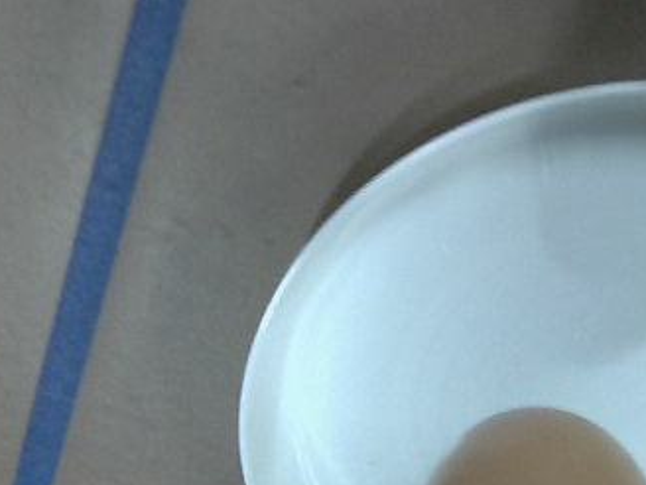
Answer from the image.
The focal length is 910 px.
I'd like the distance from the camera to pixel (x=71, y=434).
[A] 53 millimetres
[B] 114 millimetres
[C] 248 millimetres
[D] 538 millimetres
[C]
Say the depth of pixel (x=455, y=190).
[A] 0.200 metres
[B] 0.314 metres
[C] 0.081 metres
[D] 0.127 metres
[A]
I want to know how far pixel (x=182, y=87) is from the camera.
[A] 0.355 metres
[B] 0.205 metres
[B]
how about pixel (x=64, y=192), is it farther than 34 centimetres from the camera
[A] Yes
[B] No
[B]
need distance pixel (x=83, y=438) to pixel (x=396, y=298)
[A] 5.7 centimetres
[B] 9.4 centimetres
[B]
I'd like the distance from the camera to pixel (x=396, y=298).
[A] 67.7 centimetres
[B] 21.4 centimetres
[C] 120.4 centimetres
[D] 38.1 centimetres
[B]
